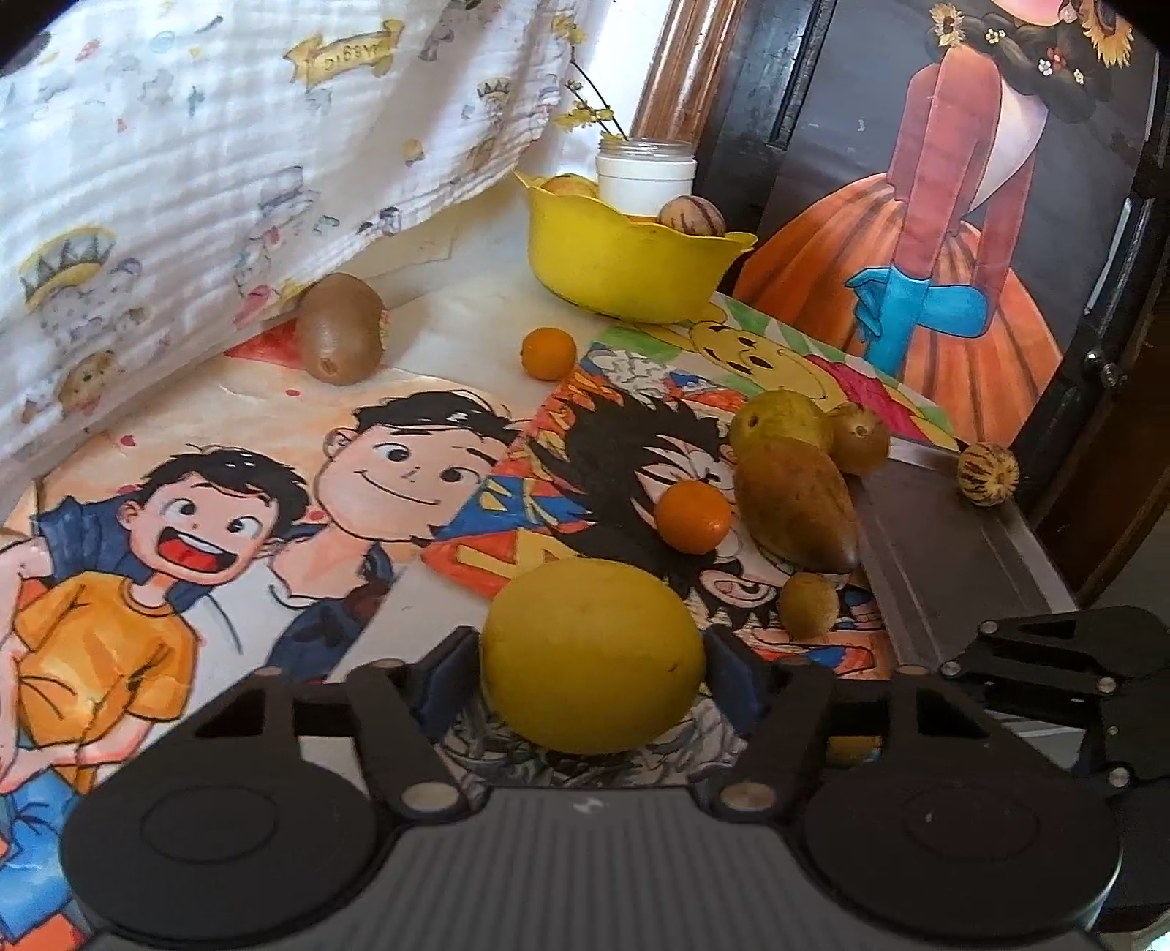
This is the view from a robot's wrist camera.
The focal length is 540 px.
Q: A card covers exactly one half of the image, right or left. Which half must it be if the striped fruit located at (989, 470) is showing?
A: Left
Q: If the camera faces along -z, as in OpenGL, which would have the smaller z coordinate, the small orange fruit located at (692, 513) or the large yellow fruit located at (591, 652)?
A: The small orange fruit
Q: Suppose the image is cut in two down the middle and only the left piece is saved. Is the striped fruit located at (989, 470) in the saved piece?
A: No
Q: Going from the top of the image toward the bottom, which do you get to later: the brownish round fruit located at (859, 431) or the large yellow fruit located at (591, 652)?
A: The large yellow fruit
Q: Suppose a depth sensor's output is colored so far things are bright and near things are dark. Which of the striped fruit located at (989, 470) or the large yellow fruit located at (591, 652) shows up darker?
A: The large yellow fruit
